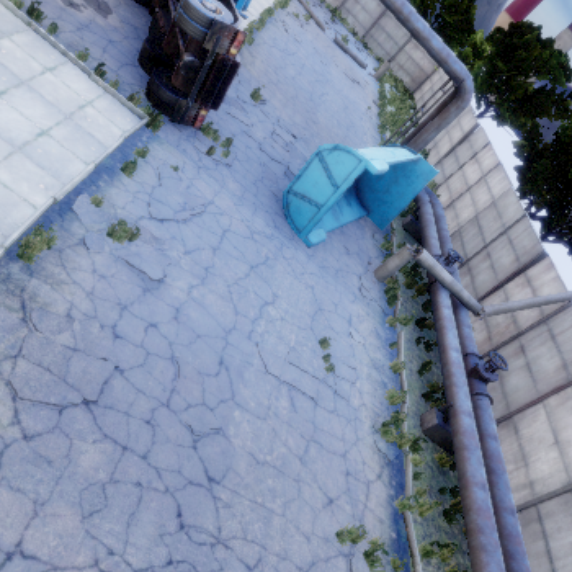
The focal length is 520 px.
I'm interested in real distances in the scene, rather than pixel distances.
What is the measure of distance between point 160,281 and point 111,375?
2519 mm

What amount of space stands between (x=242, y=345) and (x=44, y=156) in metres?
5.10

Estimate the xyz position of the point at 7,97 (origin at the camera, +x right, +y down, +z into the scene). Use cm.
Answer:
(-530, -354, 1014)

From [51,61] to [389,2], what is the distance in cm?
1243

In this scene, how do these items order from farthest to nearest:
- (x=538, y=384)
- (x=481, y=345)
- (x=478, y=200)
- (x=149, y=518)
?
(x=478, y=200)
(x=481, y=345)
(x=538, y=384)
(x=149, y=518)

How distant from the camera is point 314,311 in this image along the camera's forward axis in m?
13.0

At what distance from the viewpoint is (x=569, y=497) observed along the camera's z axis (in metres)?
12.1

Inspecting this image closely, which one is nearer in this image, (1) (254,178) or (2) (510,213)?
(1) (254,178)

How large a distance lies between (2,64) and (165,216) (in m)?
4.29

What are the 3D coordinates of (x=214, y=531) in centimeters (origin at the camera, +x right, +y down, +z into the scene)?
(-103, 355, 723)

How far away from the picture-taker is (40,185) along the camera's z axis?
9245 millimetres

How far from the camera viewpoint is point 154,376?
8.27m

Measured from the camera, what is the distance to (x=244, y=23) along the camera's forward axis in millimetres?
24488

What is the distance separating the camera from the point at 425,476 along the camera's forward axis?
441 inches

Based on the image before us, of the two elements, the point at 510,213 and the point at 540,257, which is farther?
the point at 510,213

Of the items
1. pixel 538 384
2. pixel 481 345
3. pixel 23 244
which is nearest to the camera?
pixel 23 244

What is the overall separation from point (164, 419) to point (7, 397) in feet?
7.45

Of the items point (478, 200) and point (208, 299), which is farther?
point (478, 200)

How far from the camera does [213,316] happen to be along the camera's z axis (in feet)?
33.5

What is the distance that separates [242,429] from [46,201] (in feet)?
16.7

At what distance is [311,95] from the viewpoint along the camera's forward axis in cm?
2487

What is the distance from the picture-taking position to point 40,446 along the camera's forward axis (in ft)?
20.8

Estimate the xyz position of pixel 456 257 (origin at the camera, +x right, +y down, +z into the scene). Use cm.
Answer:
(556, -86, 1740)
